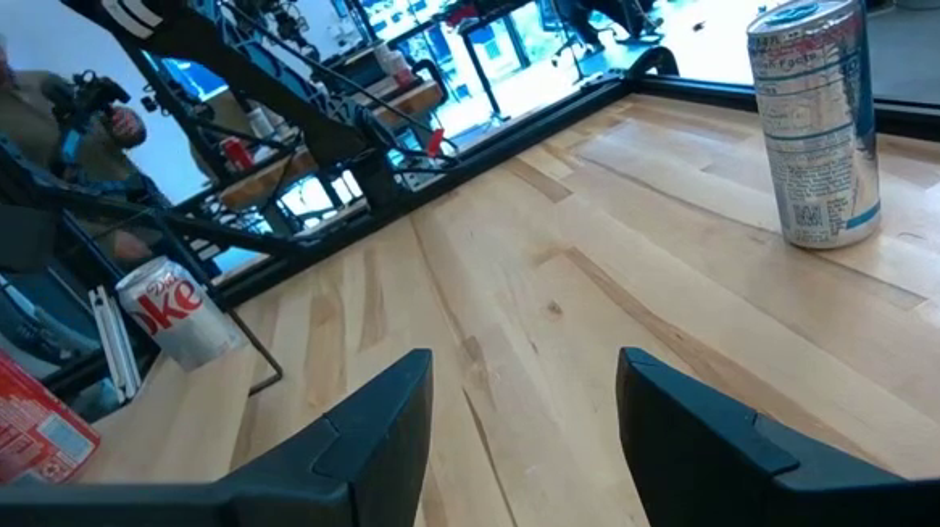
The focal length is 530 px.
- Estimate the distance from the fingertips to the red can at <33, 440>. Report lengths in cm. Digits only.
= 42.4
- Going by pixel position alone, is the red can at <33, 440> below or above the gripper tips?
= below
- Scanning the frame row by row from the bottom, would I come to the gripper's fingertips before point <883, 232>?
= yes
